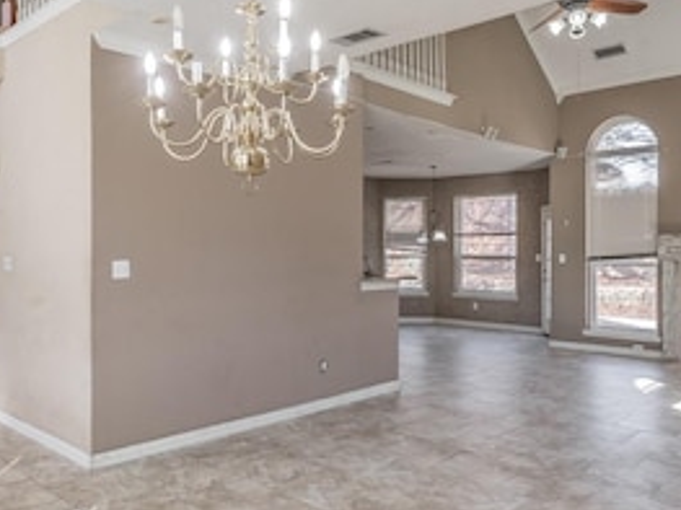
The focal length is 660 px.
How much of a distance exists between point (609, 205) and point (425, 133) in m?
2.89

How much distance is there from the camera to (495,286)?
35.8 feet

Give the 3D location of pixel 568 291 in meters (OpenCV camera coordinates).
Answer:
(2.96, 0.46, 8.89)

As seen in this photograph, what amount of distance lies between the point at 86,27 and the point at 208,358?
7.46 feet

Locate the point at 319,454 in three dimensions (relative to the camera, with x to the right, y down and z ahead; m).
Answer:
(-0.15, 1.27, 4.27)

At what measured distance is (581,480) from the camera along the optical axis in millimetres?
3879

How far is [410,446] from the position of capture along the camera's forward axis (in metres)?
4.47

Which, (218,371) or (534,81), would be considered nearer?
(218,371)

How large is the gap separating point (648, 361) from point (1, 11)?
757cm

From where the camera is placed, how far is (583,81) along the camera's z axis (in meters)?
8.72

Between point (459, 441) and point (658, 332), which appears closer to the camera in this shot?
point (459, 441)

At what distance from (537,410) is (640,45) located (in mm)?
4900

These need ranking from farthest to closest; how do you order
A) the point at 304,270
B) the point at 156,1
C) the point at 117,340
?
1. the point at 304,270
2. the point at 117,340
3. the point at 156,1

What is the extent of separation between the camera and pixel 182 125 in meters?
4.46

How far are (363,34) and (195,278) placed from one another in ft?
6.28

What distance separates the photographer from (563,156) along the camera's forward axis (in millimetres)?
8972

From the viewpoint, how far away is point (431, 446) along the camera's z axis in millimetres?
4477

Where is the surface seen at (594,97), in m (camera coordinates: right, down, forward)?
(3.26, -2.06, 8.76)

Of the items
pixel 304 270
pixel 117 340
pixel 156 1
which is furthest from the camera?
pixel 304 270

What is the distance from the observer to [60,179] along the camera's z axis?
4208mm

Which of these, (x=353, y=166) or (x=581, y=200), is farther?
(x=581, y=200)

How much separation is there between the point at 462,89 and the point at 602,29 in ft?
6.83

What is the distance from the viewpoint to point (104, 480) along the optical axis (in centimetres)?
374
